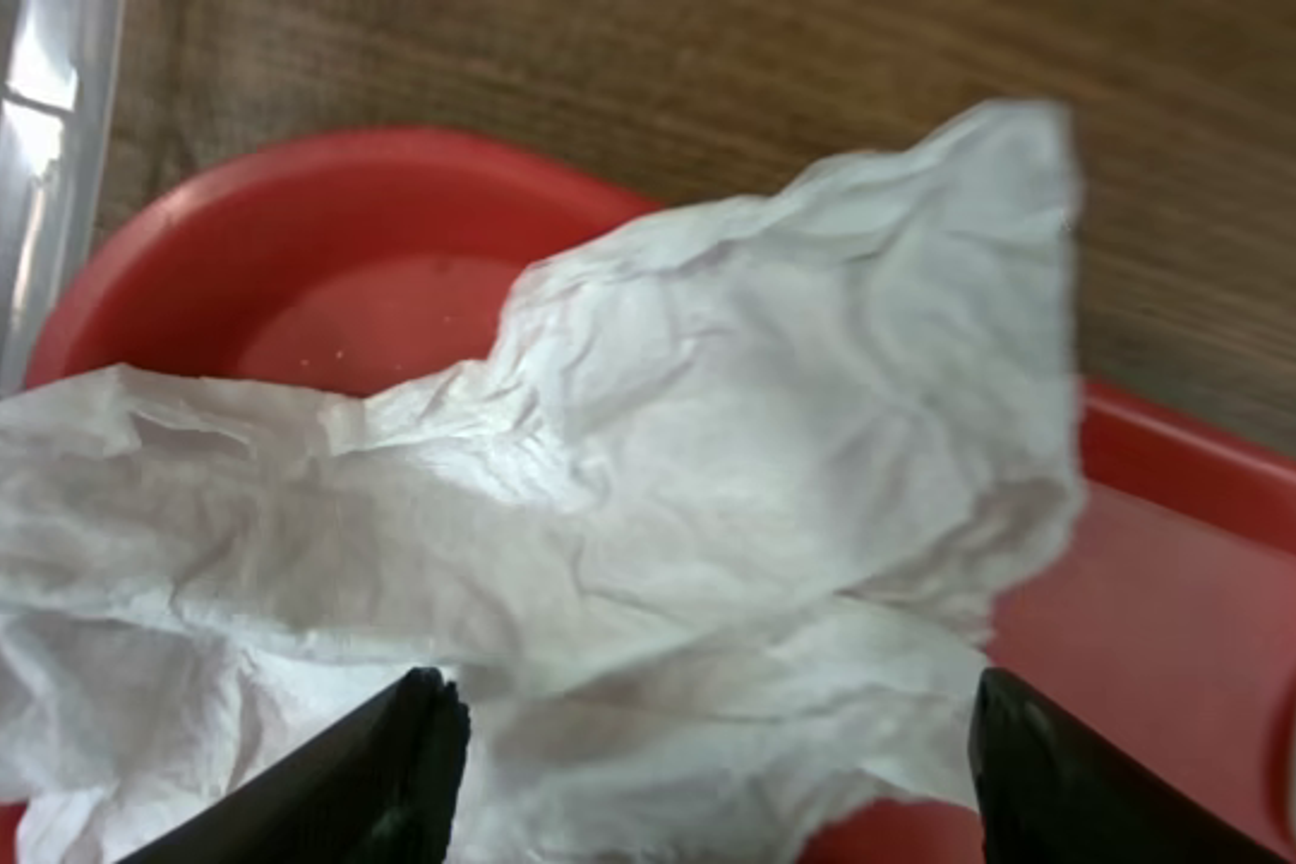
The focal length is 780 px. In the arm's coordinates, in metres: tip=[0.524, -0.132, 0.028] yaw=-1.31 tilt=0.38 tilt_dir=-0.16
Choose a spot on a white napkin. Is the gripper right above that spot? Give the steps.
White napkin: at (682, 519)
Spot straight below the gripper: (688, 638)
Offset right in the picture ~ -0.001 m
Offset up in the picture ~ 0.018 m
Picture right, in the arm's axes = (cos(yaw), sin(yaw)) = (cos(-1.31), sin(-1.31)) = (0.258, -0.966)
Picture up, in the arm's axes = (-sin(yaw), cos(yaw)) = (0.966, 0.258)
Move = offset right * picture right + offset up * picture up = -0.001 * (0.258, -0.966) + 0.018 * (0.966, 0.258) = (0.017, 0.006) m
Target = tip + move = (0.524, -0.132) + (0.017, 0.006) = (0.541, -0.126) m
Distance to move = sqrt(0.017**2 + 0.006**2) = 0.018 m
Lined up (within 0.02 m)? 0.018 < 0.02, so yes
